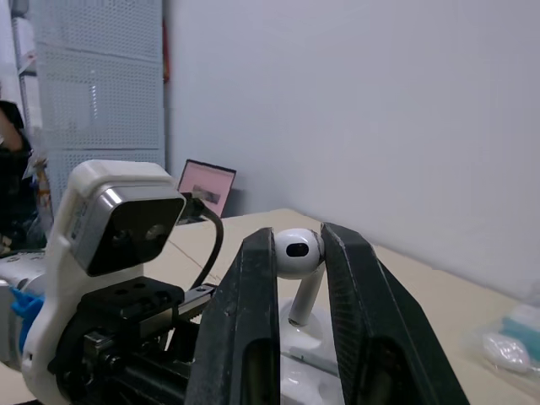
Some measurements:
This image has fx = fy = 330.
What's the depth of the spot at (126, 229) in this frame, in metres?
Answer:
0.133 metres or so.
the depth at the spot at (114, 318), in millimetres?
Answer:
Roughly 133 millimetres.
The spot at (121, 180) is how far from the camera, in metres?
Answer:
0.133 metres, roughly.
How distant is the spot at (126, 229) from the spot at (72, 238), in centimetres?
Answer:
Somewhere around 2.3 centimetres.
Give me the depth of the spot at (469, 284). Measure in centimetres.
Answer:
It's about 57.3 centimetres away.
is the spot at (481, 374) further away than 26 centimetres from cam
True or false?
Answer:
true
